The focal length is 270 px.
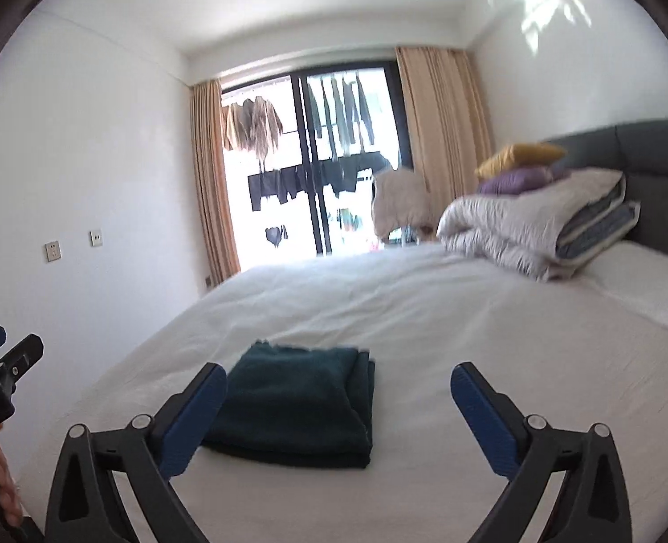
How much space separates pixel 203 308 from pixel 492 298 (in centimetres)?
100.3

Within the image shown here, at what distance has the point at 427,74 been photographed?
2127 millimetres

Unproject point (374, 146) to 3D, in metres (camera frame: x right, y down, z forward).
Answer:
(0.493, -1.534, 3.056)

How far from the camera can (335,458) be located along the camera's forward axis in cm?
27.6

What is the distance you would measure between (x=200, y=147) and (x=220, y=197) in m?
0.577

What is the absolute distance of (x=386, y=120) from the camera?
290.2cm

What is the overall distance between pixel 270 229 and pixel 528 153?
314.9 centimetres

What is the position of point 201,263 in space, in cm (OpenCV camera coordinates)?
(-129.5, -9.2, 244.0)

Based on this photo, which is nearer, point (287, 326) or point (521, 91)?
point (287, 326)

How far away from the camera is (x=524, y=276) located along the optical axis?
82.6 centimetres

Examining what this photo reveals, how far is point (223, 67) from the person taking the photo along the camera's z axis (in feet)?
6.579

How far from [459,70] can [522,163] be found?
6.732 ft

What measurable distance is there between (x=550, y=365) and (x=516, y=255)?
27.98 inches

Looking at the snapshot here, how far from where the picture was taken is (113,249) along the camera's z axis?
1.270m

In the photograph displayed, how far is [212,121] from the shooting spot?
88.31 inches

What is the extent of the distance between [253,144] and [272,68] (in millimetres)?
1020

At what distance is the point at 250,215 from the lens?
11.455 feet

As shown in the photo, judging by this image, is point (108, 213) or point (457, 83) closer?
point (108, 213)

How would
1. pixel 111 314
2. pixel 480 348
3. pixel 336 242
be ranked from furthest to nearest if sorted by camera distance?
pixel 336 242
pixel 111 314
pixel 480 348

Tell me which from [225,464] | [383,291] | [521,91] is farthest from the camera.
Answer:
[521,91]

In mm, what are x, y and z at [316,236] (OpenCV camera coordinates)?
(-187, -383, 2936)

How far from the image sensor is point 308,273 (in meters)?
1.313

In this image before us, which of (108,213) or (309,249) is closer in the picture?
(108,213)
